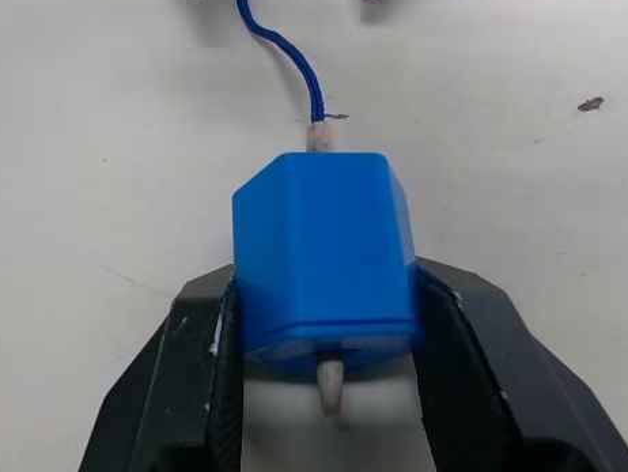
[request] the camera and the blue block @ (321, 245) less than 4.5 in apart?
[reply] yes
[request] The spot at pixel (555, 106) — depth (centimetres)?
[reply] 13.2 cm
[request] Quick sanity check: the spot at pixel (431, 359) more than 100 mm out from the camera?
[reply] no
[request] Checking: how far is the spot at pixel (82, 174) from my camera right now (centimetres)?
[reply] 11.1 cm
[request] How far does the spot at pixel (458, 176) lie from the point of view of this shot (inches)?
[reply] 4.7 in
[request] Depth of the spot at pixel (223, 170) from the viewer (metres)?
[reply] 0.114 m
